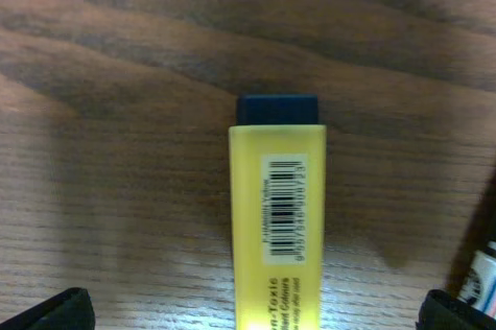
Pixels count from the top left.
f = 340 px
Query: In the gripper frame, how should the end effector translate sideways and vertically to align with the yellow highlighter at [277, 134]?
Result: right by 7 mm / up by 46 mm
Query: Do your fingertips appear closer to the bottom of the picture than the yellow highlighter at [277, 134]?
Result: yes
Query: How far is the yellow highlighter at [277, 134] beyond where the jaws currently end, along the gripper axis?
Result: 14 mm
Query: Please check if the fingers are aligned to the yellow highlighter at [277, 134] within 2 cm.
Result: no
